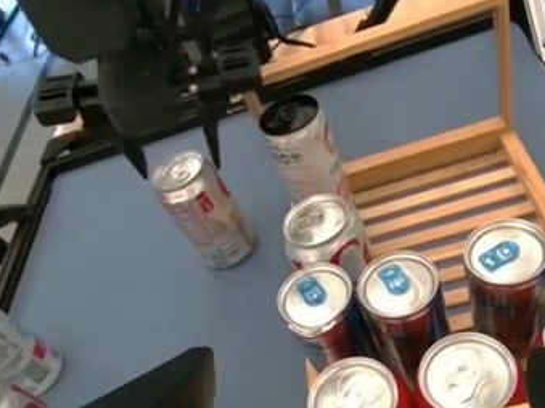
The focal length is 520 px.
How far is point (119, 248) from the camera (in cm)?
67.3
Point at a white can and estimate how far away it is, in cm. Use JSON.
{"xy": [293, 121], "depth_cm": 44.0}
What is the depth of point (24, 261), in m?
0.718
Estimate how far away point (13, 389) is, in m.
0.444
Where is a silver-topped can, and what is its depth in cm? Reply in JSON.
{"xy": [325, 235], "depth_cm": 39.1}
